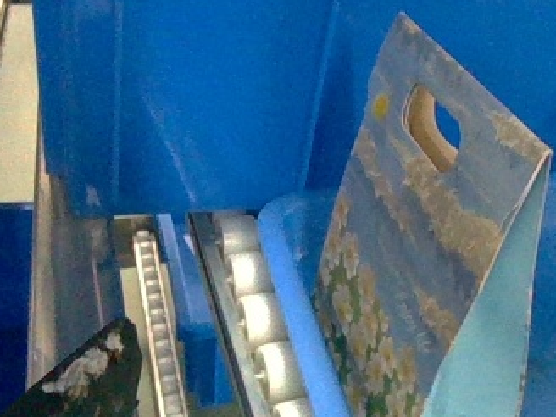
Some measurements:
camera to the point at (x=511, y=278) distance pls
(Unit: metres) 0.207 meters
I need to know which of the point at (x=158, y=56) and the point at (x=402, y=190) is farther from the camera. the point at (x=158, y=56)
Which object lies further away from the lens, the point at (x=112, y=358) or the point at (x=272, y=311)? the point at (x=272, y=311)
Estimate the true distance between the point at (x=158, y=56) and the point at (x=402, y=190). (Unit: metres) 0.138 meters
